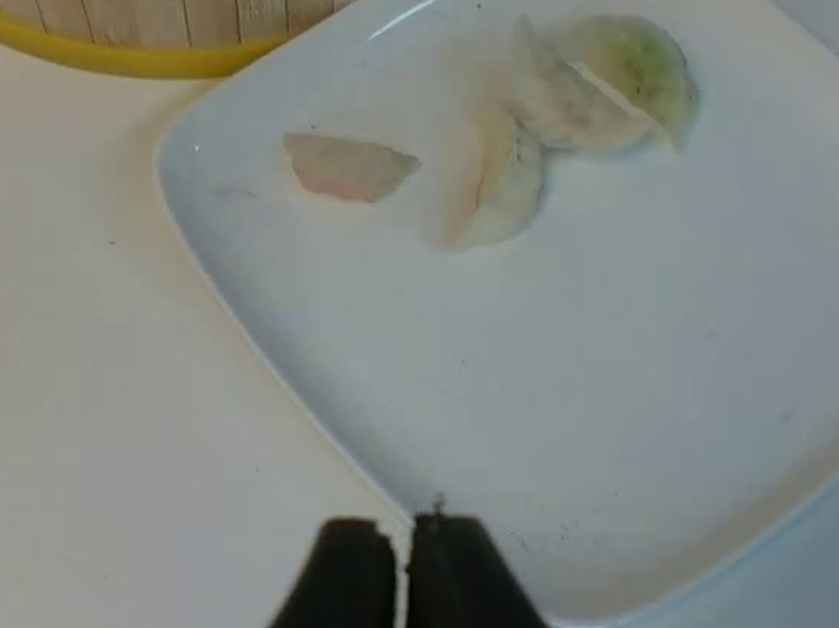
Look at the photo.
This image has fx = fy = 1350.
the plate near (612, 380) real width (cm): 24.1
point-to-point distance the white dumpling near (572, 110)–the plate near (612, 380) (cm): 11.0
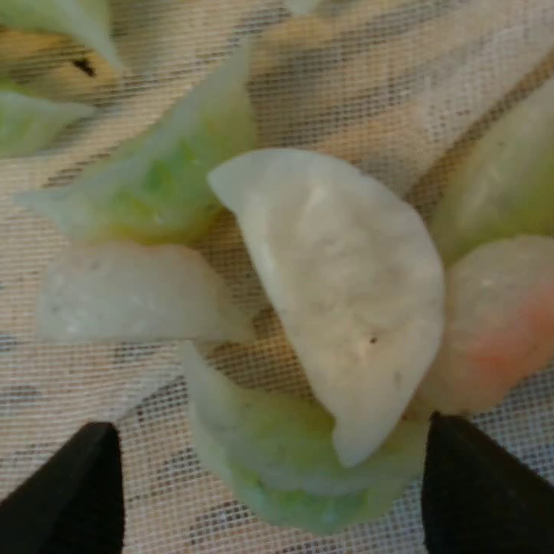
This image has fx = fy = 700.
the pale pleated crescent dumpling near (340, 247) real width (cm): 3.2
